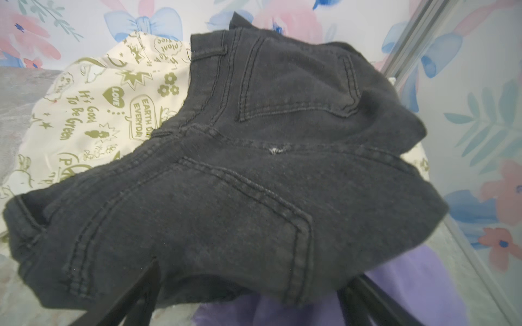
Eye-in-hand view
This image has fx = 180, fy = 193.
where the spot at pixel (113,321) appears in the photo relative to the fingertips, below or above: below
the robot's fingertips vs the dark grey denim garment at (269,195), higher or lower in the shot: lower
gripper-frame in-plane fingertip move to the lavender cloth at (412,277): 12cm right, 4cm down
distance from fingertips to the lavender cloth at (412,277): 13cm
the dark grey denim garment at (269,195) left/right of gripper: right
